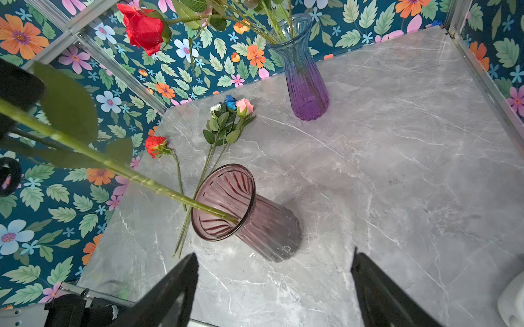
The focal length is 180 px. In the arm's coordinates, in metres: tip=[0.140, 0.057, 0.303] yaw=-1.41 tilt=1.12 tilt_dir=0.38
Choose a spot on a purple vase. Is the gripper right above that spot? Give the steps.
Purple vase: at (306, 86)
Going straight down, the gripper lands at: (342, 283)
Error right in the picture ~ 0.009 m (measured parallel to the ground, though from here the point appears left of the landing spot)
Error up in the picture ~ 0.378 m
Picture right, in the arm's axes = (cos(yaw), sin(yaw)) = (cos(-1.41), sin(-1.41)) = (0.160, -0.987)
Picture up, in the arm's axes = (-sin(yaw), cos(yaw)) = (0.987, 0.160)
Move = error right * picture right + error up * picture up = 0.009 * (0.160, -0.987) + 0.378 * (0.987, 0.160) = (0.375, 0.052) m
Goal = tip + move = (0.140, 0.057) + (0.375, 0.052) = (0.515, 0.109) m
Distance to move = sqrt(0.375**2 + 0.052**2) = 0.379 m
Lined up (within 0.02 m)? 0.379 >= 0.02, so no
